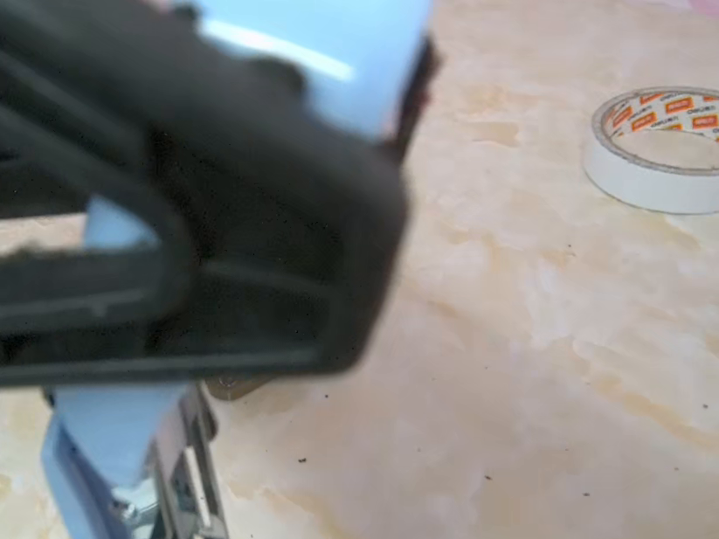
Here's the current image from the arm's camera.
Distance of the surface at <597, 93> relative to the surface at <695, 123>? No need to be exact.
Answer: 69 mm
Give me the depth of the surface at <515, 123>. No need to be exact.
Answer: 470 mm
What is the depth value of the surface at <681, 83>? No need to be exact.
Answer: 492 mm
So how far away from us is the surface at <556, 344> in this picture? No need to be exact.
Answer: 327 mm
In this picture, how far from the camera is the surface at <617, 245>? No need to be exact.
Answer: 377 mm
